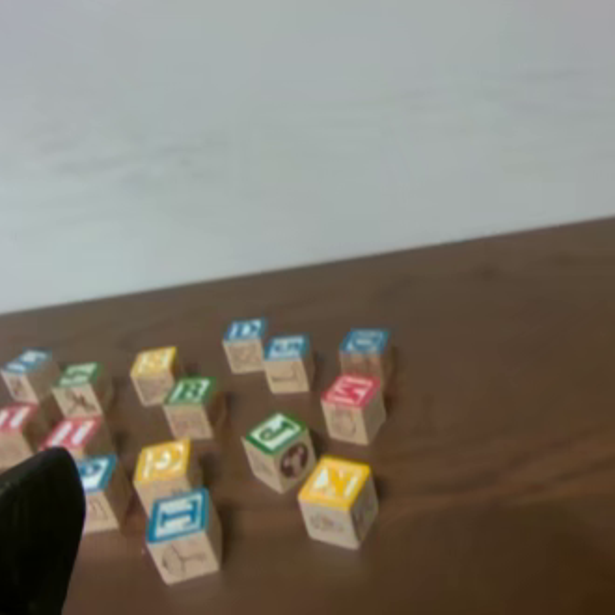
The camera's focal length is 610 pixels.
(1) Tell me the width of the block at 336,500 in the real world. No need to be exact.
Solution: 42 millimeters
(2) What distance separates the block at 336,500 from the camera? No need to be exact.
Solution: 303 millimeters
